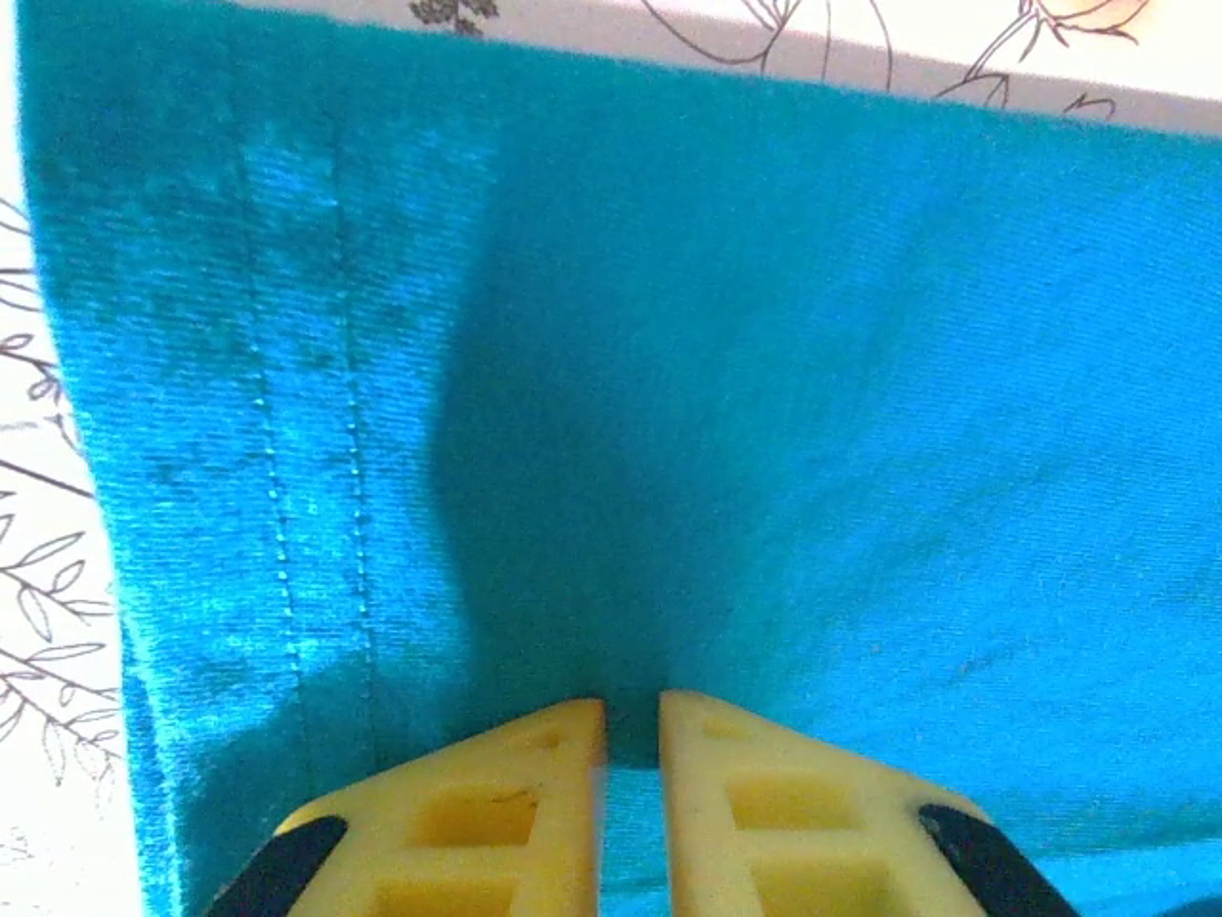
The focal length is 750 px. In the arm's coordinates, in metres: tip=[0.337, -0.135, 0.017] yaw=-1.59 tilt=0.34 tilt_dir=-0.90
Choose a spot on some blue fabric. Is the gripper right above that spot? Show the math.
Blue fabric: at (516, 381)
Spot straight below the gripper: (631, 732)
Error right in the picture ≈ -0.013 m
Error up in the picture ≈ 0.046 m
Picture right, in the arm's axes = (cos(yaw), sin(yaw)) = (cos(-1.59), sin(-1.59)) = (-0.019, -1.000)
Picture up, in the arm's axes = (-sin(yaw), cos(yaw)) = (1.000, -0.019)
Move = error right * picture right + error up * picture up = -0.013 * (-0.019, -1.000) + 0.046 * (1.000, -0.019) = (0.046, 0.012) m
New position = tip + move = (0.337, -0.135) + (0.046, 0.012) = (0.383, -0.123) m
Length of the move = sqrt(0.046^2 + 0.012^2) = 0.048 m
Lined up (within 0.02 m)? 0.048 >= 0.02, so no
